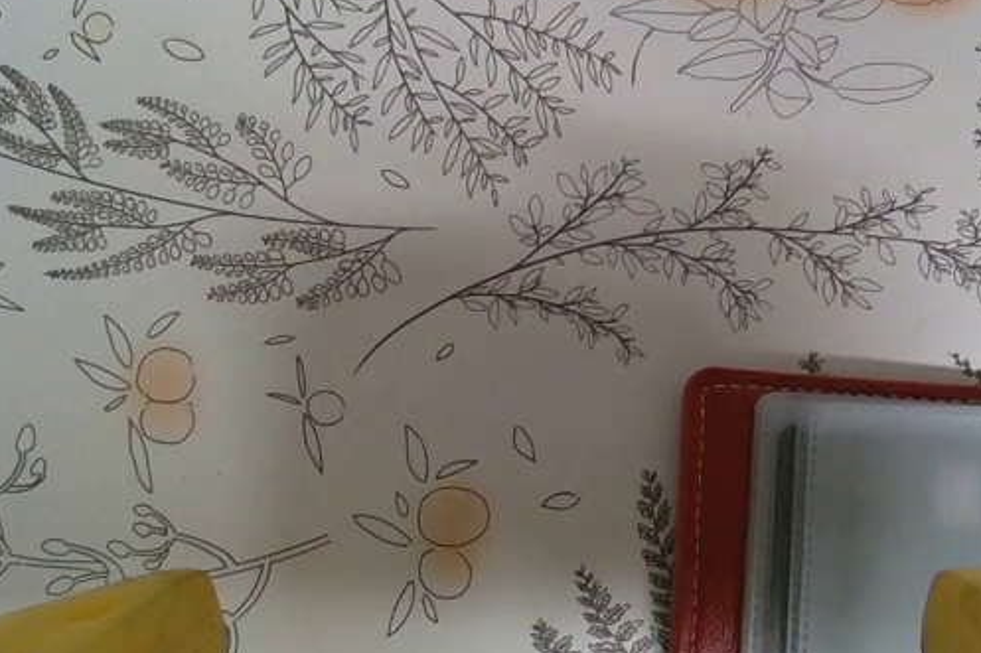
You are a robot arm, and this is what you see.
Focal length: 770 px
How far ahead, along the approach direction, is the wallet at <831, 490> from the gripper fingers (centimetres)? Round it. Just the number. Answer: 5
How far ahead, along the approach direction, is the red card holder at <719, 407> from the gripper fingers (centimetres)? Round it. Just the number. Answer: 5
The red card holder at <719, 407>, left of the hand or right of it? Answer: right
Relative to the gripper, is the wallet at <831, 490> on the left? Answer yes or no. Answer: No
